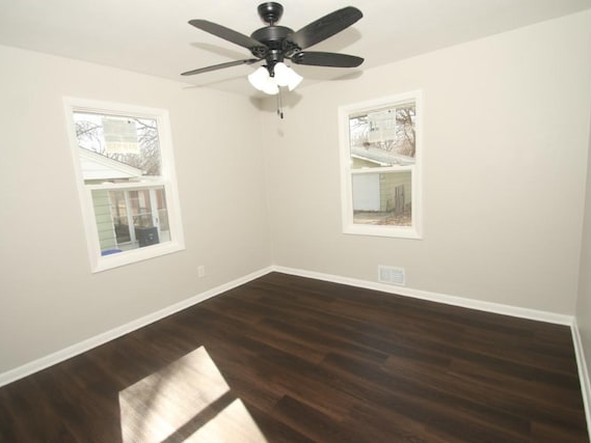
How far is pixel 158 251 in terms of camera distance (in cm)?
318

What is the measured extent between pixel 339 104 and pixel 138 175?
2.34 metres

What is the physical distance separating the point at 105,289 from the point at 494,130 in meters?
3.81

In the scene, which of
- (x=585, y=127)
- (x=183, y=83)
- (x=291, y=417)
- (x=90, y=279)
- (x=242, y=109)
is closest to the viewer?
(x=291, y=417)

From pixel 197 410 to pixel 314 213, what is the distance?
2.58 m

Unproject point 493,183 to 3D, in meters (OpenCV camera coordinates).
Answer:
(1.80, -0.35, 2.64)

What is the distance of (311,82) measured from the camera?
11.5ft

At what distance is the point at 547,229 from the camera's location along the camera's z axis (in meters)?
2.45

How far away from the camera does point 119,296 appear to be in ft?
9.49

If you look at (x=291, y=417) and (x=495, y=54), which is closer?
(x=291, y=417)

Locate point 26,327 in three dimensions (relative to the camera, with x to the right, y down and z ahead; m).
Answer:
(-2.10, 0.83, 2.38)

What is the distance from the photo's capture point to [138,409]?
192 cm

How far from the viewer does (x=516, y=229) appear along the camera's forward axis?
258cm

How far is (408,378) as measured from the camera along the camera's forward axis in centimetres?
202

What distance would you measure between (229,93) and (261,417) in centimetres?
348

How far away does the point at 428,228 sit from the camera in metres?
3.06

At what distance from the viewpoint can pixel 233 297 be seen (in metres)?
3.61

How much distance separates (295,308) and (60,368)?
2040 mm

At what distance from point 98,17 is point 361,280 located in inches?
134

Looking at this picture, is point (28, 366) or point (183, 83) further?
point (183, 83)

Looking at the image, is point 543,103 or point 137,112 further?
point 137,112

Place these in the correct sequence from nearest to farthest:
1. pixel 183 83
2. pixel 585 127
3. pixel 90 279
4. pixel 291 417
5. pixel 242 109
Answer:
1. pixel 291 417
2. pixel 585 127
3. pixel 90 279
4. pixel 183 83
5. pixel 242 109

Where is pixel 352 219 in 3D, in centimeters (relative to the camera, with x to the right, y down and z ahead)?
(72, -3, 368)
